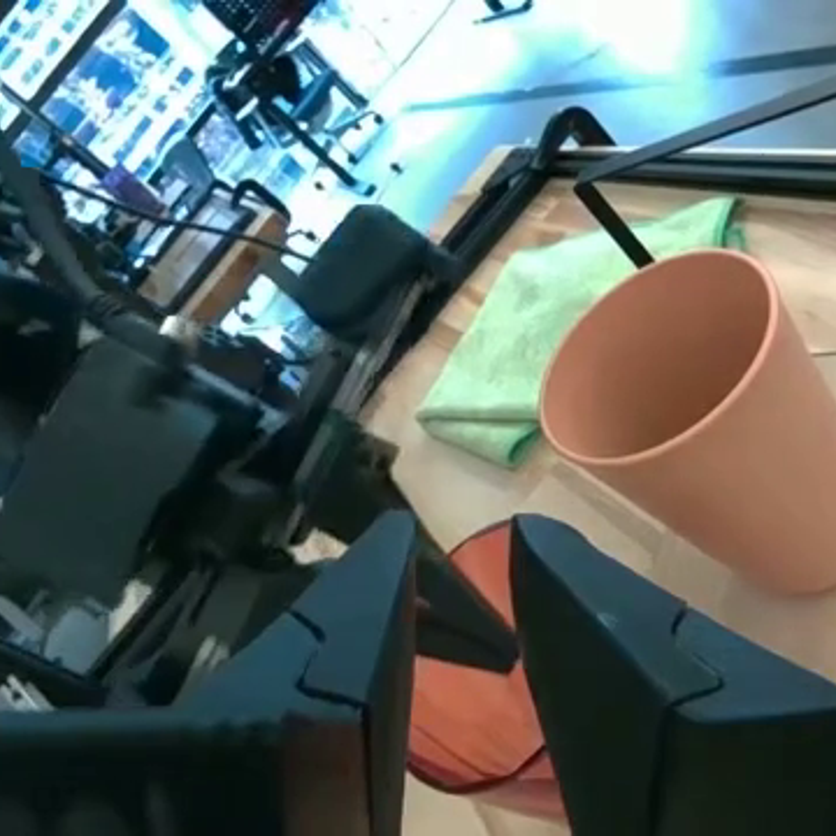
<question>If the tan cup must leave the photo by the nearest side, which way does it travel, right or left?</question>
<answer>right</answer>
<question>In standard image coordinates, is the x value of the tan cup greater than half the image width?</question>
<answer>yes</answer>
